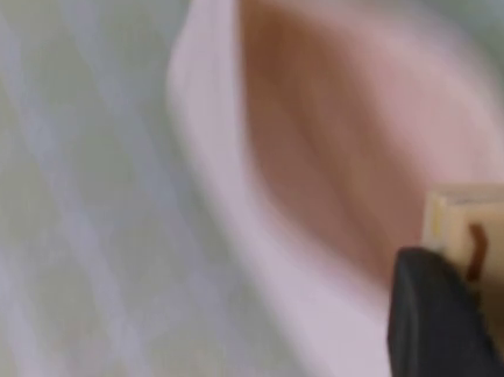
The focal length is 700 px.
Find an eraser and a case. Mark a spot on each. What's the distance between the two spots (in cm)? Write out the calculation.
Eraser: at (501, 251), depth ≈ 10.8 cm
Case: at (341, 132), depth ≈ 35.0 cm
Difference in the image plane ≈ 2.0 cm
Depth difference = 35.0 − 10.8 = 24.2 cm
Distance = √(difference in the image plane² + depth difference²) = √(2.0² + 24.2²) = 24.3 cm
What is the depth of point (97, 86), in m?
0.357
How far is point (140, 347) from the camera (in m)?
0.319
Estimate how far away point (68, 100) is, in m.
0.354
